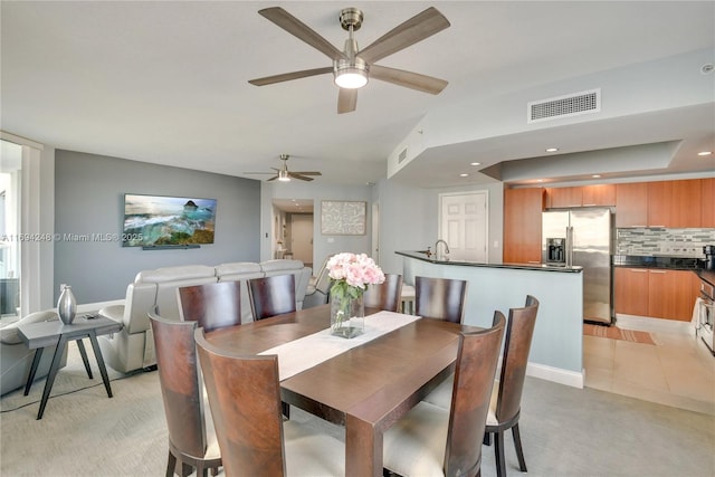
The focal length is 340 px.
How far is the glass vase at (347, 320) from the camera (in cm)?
190.3
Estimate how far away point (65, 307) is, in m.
2.508
